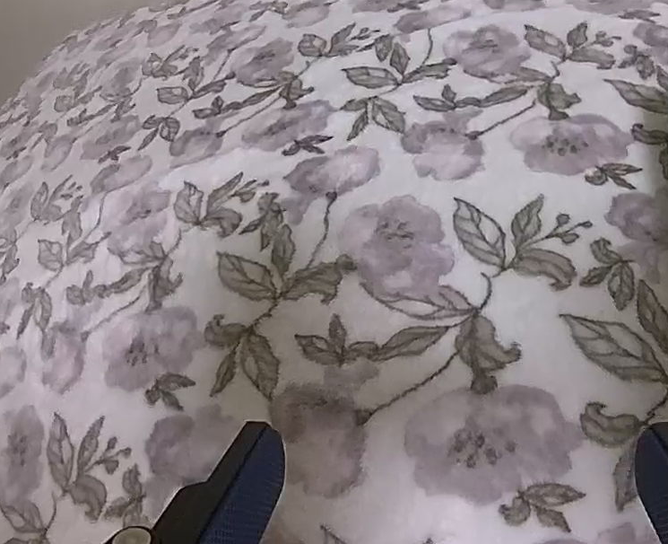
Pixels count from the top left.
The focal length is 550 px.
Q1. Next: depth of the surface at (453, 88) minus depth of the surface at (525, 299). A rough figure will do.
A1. The gap is 4 in.

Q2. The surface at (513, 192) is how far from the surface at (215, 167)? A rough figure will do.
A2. Close to 9 in.

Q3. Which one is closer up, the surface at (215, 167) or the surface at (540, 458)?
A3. It's the surface at (540, 458).

